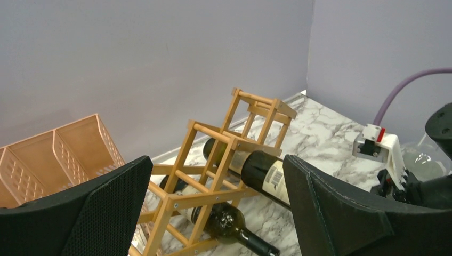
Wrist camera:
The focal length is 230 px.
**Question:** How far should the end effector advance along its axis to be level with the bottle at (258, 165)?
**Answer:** Around 13 cm.

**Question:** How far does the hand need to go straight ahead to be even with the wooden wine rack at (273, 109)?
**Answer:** Around 27 cm.

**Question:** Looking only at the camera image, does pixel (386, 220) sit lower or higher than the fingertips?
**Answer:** Lower.

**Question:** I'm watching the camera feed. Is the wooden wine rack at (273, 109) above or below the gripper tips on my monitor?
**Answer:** Above.

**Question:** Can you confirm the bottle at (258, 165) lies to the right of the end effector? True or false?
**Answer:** True.

